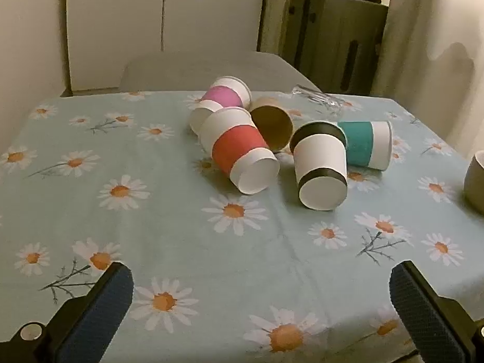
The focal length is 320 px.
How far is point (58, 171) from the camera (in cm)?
35.5
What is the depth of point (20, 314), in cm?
19.6
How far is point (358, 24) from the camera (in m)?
1.153
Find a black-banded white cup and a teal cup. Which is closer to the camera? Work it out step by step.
Black-banded white cup: at (319, 165), depth ~ 34.5 cm
Teal cup: at (366, 144), depth ~ 41.5 cm
Depths: 34.5 < 41.5
Answer: black-banded white cup
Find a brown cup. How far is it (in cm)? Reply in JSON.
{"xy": [273, 122], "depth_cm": 43.7}
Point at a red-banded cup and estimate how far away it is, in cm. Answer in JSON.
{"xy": [240, 157], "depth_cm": 34.8}
